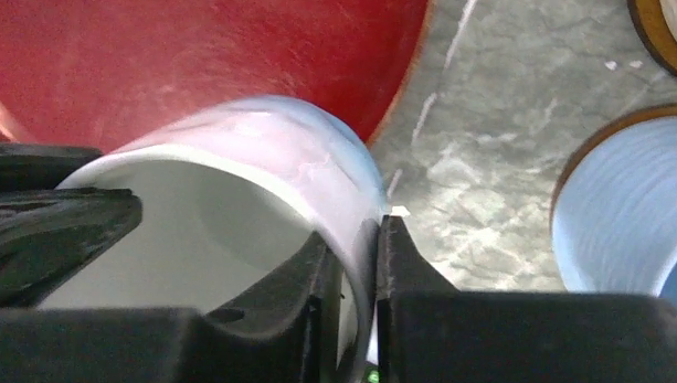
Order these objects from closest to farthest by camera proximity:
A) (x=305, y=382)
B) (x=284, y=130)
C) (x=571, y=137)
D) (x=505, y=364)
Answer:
(x=505, y=364) → (x=305, y=382) → (x=284, y=130) → (x=571, y=137)

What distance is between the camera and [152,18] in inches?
9.84

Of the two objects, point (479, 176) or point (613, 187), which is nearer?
point (613, 187)

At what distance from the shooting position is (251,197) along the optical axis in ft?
0.613

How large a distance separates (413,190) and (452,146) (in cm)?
3.0

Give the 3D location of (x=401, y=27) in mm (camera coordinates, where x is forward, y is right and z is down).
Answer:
(217, 29, -76)

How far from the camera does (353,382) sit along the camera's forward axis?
12.1 centimetres

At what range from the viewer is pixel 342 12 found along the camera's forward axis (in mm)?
224

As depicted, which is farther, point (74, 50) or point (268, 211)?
point (74, 50)

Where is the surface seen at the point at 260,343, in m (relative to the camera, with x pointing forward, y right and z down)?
(0.049, -0.008, 0.015)

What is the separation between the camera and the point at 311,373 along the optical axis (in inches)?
3.22

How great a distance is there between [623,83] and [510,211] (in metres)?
0.079

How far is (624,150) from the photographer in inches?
7.02

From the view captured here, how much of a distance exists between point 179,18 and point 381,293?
21.2cm

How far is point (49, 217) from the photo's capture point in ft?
0.340

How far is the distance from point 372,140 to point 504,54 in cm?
7.4

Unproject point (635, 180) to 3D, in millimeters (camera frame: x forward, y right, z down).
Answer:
(158, 104, -4)

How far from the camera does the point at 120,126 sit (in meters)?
0.271

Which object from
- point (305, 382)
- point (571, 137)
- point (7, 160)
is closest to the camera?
point (305, 382)

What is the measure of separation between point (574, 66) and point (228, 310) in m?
0.196

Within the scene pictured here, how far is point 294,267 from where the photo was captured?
100 millimetres

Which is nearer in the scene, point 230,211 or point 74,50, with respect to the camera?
point 230,211

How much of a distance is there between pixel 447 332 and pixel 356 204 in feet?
0.319
